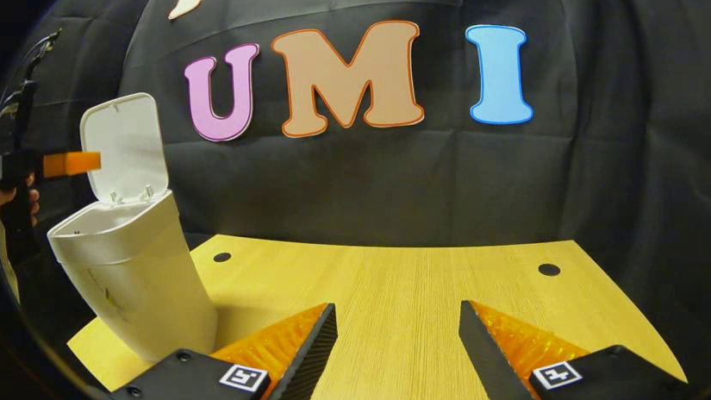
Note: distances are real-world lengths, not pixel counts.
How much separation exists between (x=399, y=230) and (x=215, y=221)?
1.939 ft

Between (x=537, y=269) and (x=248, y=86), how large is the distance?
913 mm

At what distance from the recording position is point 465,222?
2.282ft

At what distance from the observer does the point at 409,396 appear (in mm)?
286

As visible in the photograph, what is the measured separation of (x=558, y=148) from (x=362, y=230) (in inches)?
22.94

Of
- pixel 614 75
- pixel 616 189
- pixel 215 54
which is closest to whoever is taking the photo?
pixel 614 75

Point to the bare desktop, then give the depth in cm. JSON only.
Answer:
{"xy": [400, 284], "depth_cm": 56.4}

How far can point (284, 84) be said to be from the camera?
2.202 feet

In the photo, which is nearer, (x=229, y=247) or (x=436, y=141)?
(x=436, y=141)

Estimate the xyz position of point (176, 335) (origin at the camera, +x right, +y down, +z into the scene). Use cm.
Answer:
(-26.4, 20.9, 29.2)

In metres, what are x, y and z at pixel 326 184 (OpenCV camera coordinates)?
(-0.076, -0.048, 0.736)

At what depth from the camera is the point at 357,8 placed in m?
0.576

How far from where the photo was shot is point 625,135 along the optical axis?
509 mm

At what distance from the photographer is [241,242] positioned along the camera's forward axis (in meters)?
0.812

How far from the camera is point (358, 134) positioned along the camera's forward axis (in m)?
0.679

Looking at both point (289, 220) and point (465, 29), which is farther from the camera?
point (289, 220)

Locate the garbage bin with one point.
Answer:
(132, 275)

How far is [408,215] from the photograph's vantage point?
0.721 m

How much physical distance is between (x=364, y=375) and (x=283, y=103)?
2.291 ft
